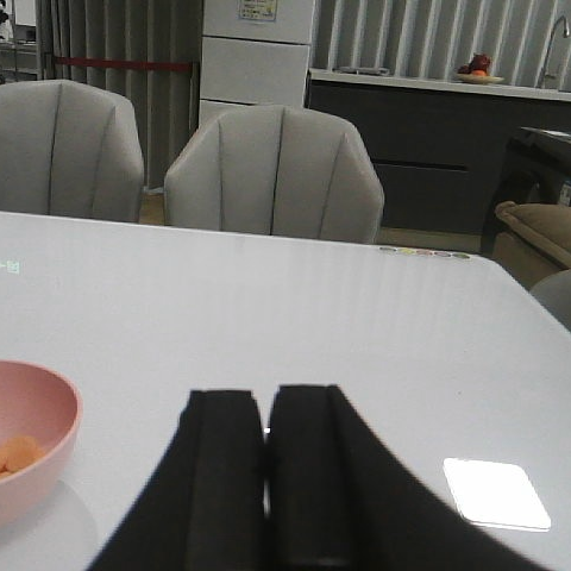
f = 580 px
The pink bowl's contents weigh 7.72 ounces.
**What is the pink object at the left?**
It is a bowl with something orange inside.

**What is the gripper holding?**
Nothing

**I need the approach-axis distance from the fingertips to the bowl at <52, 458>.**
15.8 cm.

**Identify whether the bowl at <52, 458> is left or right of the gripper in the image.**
Left.

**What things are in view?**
A white table with a pink bowl and a white square on it, padded chairs, a dark counter, a tan cushion and curtains are in view.

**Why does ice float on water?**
Ice floats because it is less dense than liquid water.

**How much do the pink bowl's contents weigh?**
7.72 ounces

